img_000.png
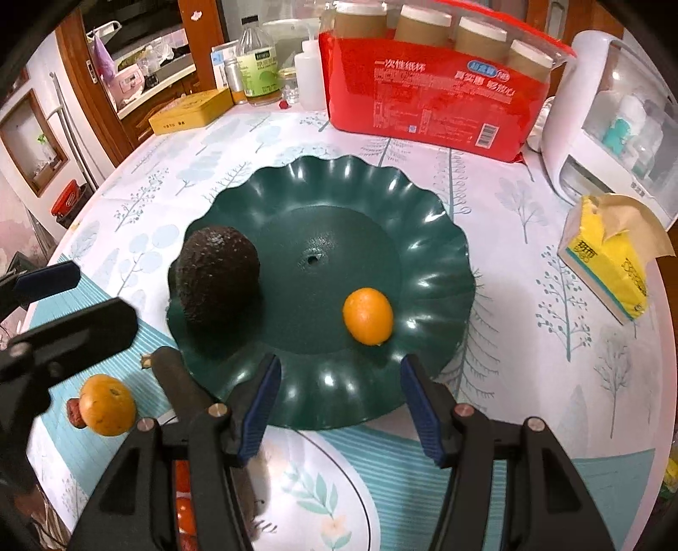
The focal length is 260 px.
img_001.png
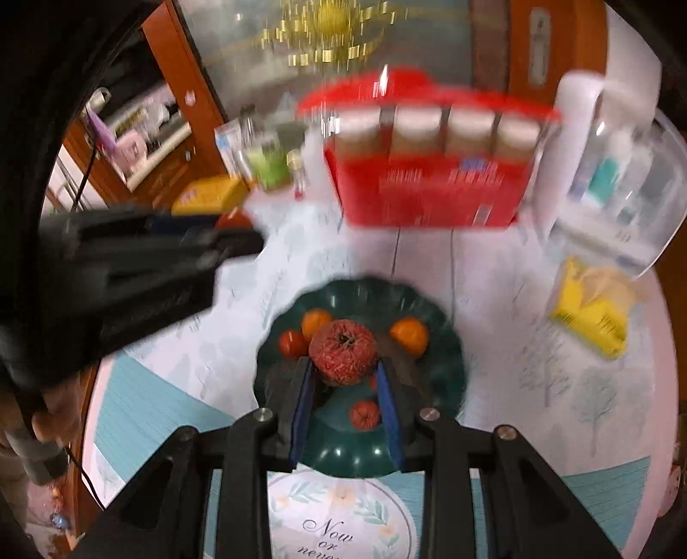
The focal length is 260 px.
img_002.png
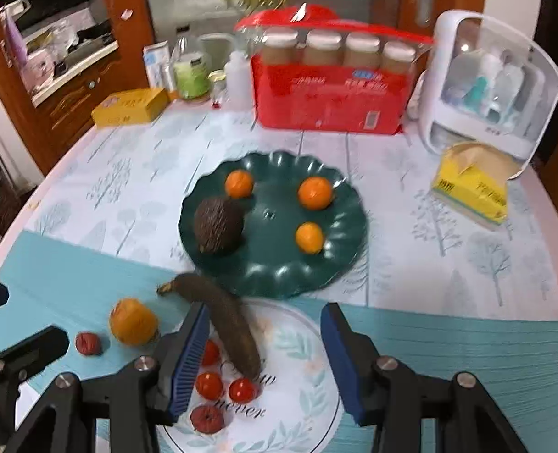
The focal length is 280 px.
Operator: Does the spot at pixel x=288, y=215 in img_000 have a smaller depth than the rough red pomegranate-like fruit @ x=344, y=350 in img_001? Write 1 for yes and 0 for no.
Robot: 0
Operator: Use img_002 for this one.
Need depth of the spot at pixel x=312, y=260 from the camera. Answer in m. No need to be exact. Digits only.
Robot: 0.33
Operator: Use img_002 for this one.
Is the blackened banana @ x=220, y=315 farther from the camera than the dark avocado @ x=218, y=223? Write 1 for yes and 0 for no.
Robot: 0
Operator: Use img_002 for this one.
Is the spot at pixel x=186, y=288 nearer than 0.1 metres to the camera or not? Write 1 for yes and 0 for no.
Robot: 0
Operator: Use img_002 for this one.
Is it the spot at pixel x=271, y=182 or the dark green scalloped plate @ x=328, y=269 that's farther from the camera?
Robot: spot at pixel x=271, y=182
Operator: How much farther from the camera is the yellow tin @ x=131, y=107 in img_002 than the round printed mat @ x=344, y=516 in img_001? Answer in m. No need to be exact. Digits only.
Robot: 0.32
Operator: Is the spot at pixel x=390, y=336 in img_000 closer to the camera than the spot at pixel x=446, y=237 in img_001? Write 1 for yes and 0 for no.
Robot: 1
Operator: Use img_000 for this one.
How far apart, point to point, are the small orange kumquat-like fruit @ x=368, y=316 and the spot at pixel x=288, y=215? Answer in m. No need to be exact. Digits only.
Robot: 0.13
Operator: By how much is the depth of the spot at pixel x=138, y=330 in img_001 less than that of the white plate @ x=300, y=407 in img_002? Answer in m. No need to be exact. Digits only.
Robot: 0.18
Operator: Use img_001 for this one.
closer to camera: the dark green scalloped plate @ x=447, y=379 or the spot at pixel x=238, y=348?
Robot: dark green scalloped plate @ x=447, y=379
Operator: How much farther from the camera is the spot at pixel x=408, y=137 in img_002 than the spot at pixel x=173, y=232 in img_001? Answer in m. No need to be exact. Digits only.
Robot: 0.39
